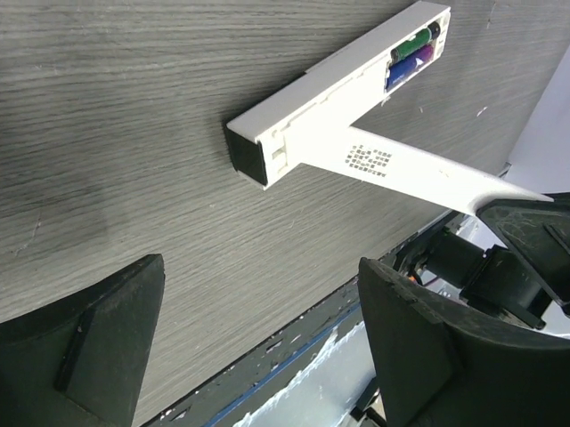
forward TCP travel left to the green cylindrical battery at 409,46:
11.5 centimetres
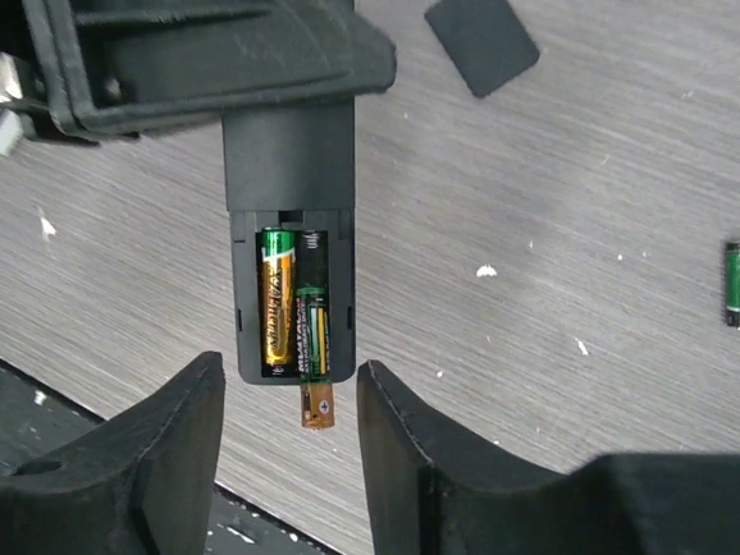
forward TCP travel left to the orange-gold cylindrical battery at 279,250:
3.5 centimetres
